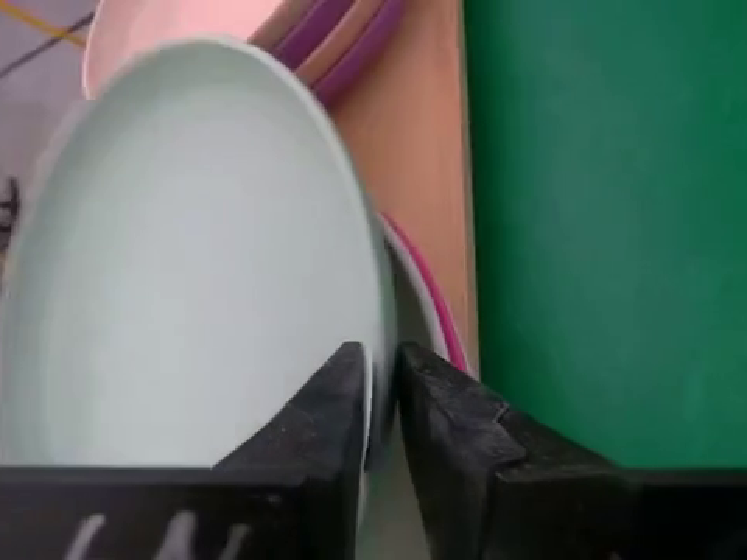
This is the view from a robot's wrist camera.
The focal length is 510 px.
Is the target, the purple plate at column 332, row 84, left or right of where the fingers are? I'd say left.
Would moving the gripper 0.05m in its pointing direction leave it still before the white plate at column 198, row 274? Yes
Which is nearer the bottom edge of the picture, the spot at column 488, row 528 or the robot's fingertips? The spot at column 488, row 528 is nearer the bottom of the picture than the robot's fingertips.
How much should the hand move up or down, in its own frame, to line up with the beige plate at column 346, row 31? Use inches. Shift 3.2in up.
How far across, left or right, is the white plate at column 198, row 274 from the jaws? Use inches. Probably 2.4in to the left.
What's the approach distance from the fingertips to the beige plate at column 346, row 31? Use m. About 0.124m, forward only.
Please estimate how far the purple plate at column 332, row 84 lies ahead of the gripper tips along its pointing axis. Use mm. The purple plate at column 332, row 84: 129mm.
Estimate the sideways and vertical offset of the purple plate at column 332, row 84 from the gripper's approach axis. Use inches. Shift 0.5in to the left and 2.5in up.
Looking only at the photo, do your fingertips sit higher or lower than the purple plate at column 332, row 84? The fingertips are lower in the photo.
